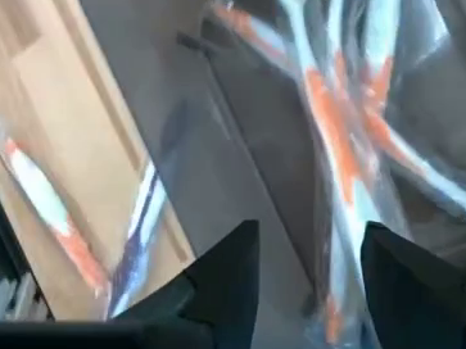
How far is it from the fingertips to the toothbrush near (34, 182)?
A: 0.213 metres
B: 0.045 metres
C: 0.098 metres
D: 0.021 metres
A
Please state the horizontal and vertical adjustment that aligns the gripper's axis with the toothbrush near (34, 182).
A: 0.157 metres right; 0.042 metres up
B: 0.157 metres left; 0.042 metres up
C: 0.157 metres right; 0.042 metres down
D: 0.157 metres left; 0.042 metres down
D
